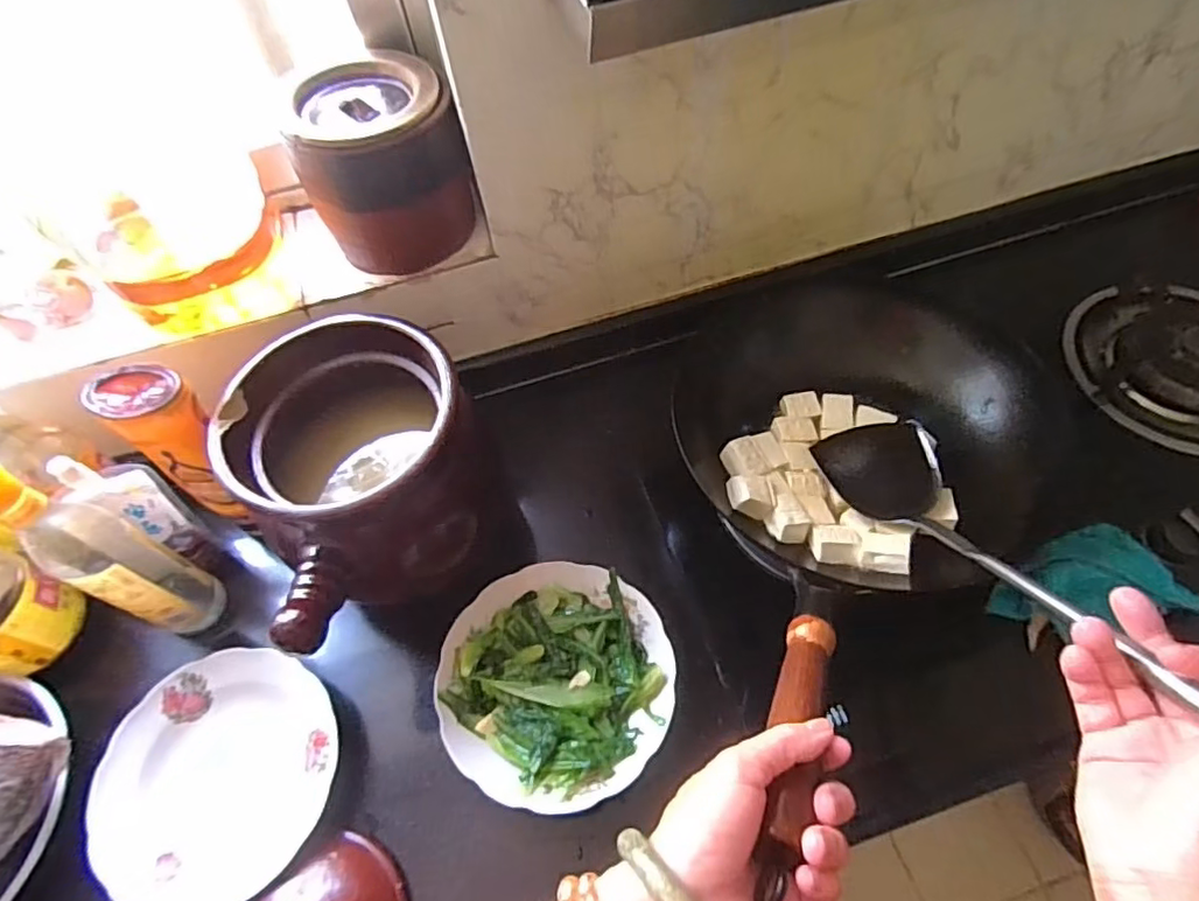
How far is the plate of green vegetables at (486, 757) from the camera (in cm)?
57.5
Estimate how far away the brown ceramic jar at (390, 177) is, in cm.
61.4
